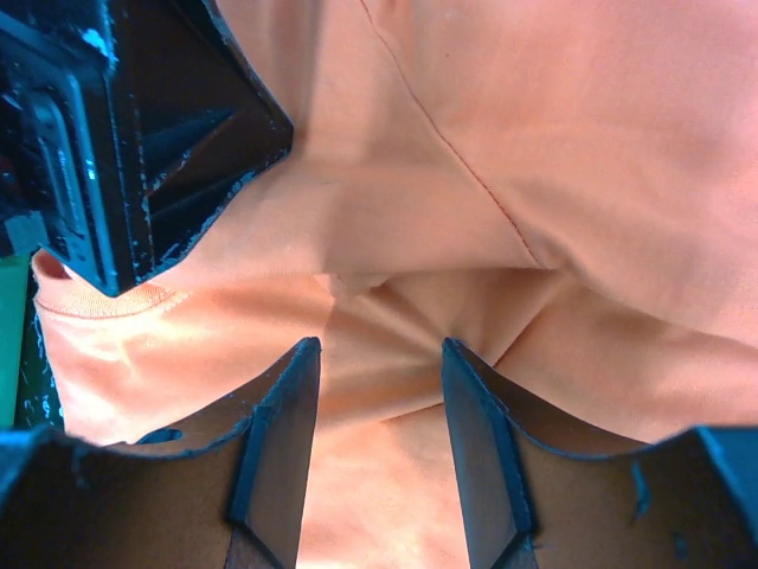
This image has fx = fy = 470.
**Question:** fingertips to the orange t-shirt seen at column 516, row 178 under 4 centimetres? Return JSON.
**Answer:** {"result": false}

